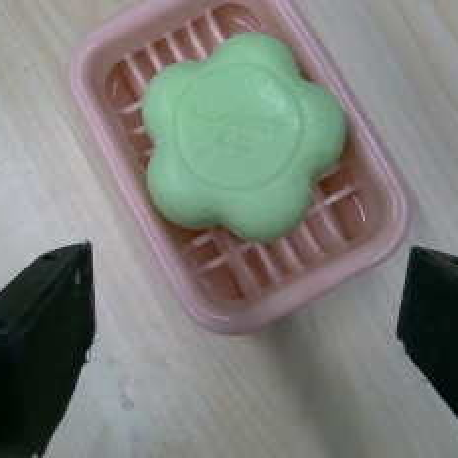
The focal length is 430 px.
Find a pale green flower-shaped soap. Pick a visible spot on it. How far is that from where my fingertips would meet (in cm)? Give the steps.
Where the fingertips would meet: pixel (238, 269), depth ≈ 11.2 cm
Pale green flower-shaped soap: pixel (247, 125), depth ≈ 12.2 cm
Ahead = object depth − fingertip depth = 12.2 − 11.2 = 1.0 cm
Right of the fingertips ≈ 0.4 cm
Down from the fingertips ≈ -4.0 cm
Straight-line distance = √(ahead² + right² + down²) = √(1.0² + 0.4² + (-4.0)²) = 4.1 cm
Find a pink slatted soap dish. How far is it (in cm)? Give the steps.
Pixel: (243, 281)
Edge pixels: (129, 203), (346, 86)
Span in pixels = √((346 − 129)² + (203 − 86)²) = 247 px
Real span ≈ 8.1 cm
Distance from the camera = focal length × real span / span in pixels = 430 × 8.1 / 247 = 14.1 cm
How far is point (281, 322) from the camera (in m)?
0.170
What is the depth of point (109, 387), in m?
0.174
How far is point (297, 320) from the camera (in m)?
0.170
